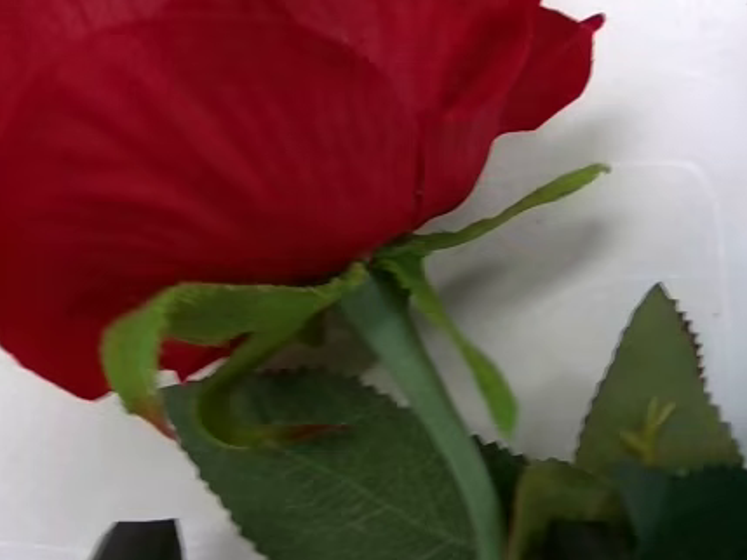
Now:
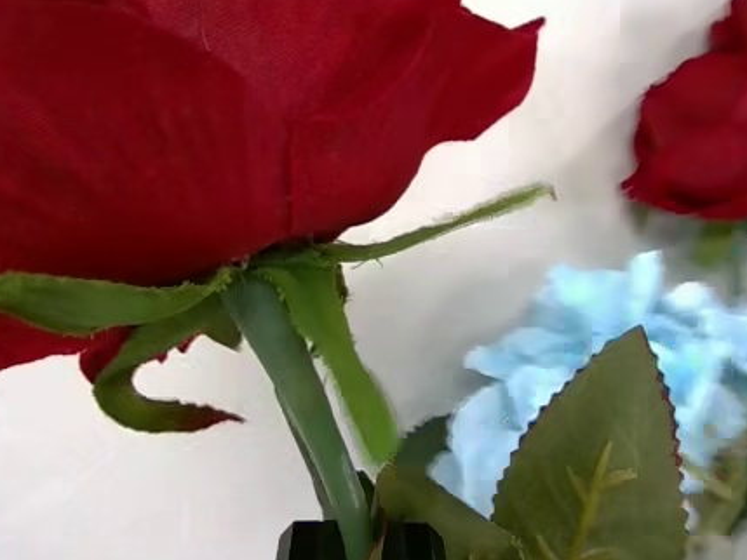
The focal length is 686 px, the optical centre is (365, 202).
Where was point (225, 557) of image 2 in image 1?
out of view
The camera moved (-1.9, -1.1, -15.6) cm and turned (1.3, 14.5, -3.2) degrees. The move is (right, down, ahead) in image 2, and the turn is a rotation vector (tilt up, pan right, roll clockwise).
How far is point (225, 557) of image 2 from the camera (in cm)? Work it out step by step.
In image 1: out of view, so can't triangulate
Estimated depth ≈ 24.7 cm
